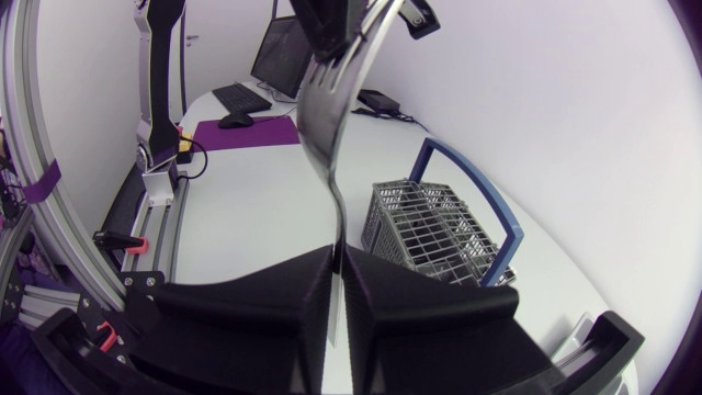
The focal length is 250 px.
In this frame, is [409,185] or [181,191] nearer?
[409,185]

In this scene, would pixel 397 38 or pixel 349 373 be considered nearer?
pixel 349 373

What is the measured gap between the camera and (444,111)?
35.80 inches

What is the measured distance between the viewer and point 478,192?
652 millimetres

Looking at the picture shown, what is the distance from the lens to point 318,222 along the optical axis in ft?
1.547

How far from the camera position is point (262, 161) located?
2.044ft

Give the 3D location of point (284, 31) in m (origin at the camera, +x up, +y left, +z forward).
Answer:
(0.757, 0.278, 1.039)

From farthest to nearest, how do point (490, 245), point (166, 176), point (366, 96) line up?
point (366, 96) > point (166, 176) > point (490, 245)

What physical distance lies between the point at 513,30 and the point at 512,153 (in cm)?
40.6

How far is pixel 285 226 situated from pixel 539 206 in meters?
0.704

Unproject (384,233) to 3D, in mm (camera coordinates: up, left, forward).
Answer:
(-67, -60, 340)

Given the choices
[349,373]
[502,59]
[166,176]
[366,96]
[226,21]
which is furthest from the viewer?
[226,21]

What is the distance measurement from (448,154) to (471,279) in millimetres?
158

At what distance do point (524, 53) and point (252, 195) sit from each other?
857mm

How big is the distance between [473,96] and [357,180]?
55.2 cm

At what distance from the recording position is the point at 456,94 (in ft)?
2.733

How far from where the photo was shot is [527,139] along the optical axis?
1.944 feet

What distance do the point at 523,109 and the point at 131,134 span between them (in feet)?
8.630

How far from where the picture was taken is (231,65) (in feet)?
7.256

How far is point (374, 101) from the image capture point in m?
1.123

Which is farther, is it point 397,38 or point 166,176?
point 397,38

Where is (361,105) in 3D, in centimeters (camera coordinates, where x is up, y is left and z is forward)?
(38.8, -10.0, 118.1)

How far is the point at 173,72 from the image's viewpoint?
6.654ft
